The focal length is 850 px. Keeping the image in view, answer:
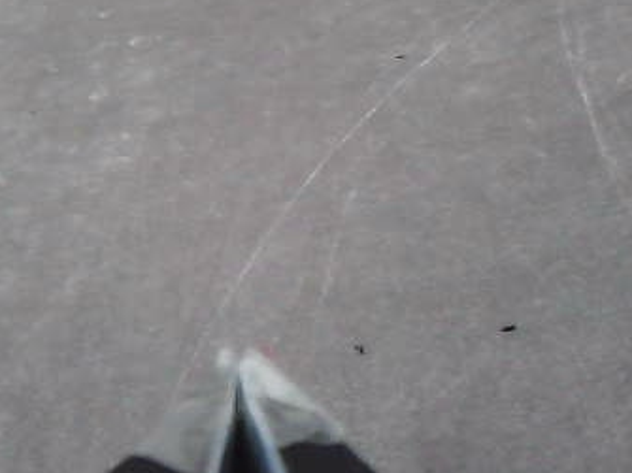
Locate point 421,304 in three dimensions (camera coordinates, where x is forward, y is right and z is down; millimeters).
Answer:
(330, 40, 26)

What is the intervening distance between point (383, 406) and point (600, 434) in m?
0.07

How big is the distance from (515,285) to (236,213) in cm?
13.1

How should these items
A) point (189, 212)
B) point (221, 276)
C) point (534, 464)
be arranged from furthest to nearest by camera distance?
1. point (189, 212)
2. point (221, 276)
3. point (534, 464)

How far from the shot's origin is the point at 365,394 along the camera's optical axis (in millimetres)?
295

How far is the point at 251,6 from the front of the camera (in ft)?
2.02

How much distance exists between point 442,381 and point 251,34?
0.34 metres

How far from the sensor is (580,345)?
0.999ft

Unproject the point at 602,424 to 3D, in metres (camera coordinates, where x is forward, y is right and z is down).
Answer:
(0.276, 0.088, 0.058)

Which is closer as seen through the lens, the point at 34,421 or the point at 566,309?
the point at 34,421

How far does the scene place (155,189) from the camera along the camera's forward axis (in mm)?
419

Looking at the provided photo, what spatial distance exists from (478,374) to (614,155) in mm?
153

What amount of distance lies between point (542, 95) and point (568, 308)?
169 millimetres

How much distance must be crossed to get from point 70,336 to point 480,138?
0.717 feet

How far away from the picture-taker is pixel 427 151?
42.0cm

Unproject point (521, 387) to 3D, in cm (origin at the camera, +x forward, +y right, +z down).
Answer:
(29.2, 6.8, 5.0)

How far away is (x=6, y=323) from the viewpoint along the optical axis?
344 millimetres

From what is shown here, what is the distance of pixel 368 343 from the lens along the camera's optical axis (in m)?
0.32

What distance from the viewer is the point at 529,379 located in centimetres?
29.4

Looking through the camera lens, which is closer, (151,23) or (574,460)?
(574,460)

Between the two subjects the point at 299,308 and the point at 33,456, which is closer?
the point at 33,456

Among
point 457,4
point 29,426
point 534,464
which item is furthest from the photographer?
point 457,4

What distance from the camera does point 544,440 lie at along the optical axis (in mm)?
273
